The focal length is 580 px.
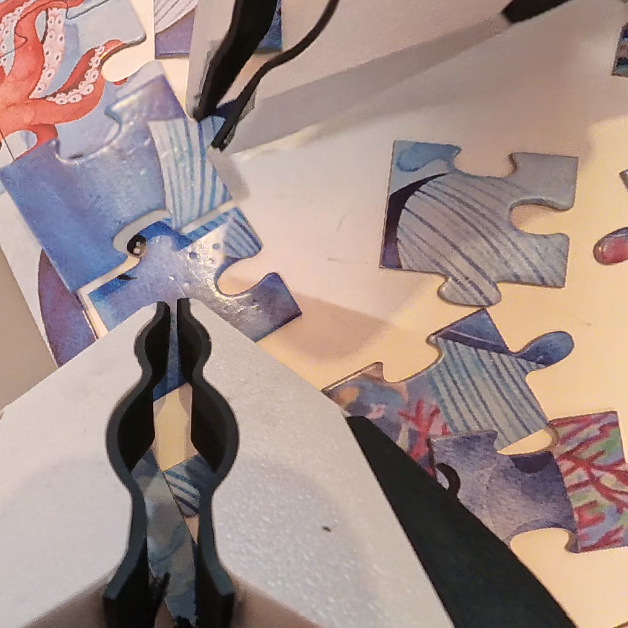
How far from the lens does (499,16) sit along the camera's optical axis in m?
0.104

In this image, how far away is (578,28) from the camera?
0.593ft

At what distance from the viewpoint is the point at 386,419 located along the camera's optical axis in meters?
0.158

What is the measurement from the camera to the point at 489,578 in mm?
74

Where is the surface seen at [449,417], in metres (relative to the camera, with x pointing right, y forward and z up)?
(0.032, 0.161, -0.028)

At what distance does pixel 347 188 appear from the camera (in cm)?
16.4

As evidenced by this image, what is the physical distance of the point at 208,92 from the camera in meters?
0.132

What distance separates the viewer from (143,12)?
0.161 meters

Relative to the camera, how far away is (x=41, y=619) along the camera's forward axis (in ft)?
0.185

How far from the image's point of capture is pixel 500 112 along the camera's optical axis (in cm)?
17.4
